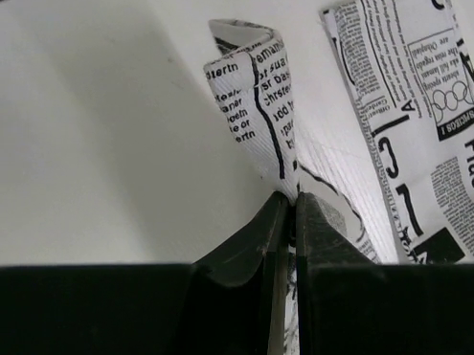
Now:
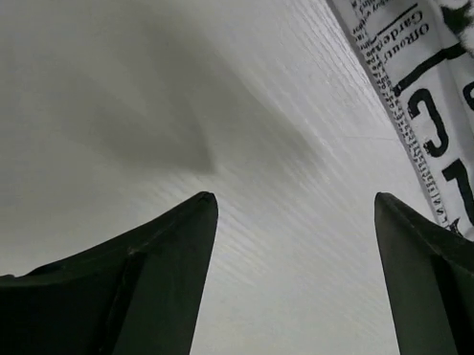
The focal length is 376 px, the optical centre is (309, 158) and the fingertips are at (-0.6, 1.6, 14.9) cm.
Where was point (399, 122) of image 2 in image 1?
[373, 152]
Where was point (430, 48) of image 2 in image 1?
[390, 117]
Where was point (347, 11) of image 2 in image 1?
[354, 91]
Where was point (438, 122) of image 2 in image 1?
[393, 158]
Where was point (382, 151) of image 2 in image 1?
[363, 167]
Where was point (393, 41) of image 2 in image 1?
[372, 109]
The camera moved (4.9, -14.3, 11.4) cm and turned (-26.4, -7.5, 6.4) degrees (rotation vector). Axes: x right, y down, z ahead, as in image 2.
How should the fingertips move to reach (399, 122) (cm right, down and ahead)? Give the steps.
In image 1: (373, 152)
Lens distortion: small
With the camera's turn undone = (373, 152) rotated by (26.4, 7.5, -6.4) degrees = (426, -52)
Parallax in y = -52 - 122 = -174 px
Pixels from centre = -52 - 158 = -210 px
Depth = (focal length × move down - pixels from centre × move ahead) / parallax = (376 × (-14.3) - (-210) × 11.4) / (-174) = (-5376.8 - (-2394)) / (-174) = -2982.8 / (-174) = 17.1 cm
Right of the camera = (x - centre x) × depth / focal length = (399 - 309) × 17.1 / 376 = 4.1 cm
Down from the camera = (y - centre y) × depth / focal length = (122 - 158) × 17.1 / 376 = -1.6 cm
Offset = (right, down, depth) - fingertips = (4.1, -1.6, 17.1) - (-0.6, 1.6, 14.9) = (4.7, -3.2, 2.2) cm
Between the fingers? no
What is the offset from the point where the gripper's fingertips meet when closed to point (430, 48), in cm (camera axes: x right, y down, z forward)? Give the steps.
In image 1: (390, 117)
Lens distortion: small
With the camera's turn undone = (390, 117) rotated by (26.4, 7.5, -6.4) degrees = (448, -104)
Parallax in y = -104 - 48 = -152 px
Pixels from centre = -104 - 158 = -262 px
Depth = (focal length × move down - pixels from centre × move ahead) / parallax = (376 × (-14.3) - (-262) × 11.4) / (-152) = (-5376.8 - (-2986.8)) / (-152) = -2390 / (-152) = 15.7 cm
Right of the camera = (x - centre x) × depth / focal length = (430 - 309) × 15.7 / 376 = 5.1 cm
Down from the camera = (y - centre y) × depth / focal length = (48 - 158) × 15.7 / 376 = -4.6 cm
Offset = (right, down, depth) - fingertips = (5.1, -4.6, 15.7) - (-0.6, 1.6, 14.9) = (5.7, -6.2, 0.8) cm
Between the fingers? no
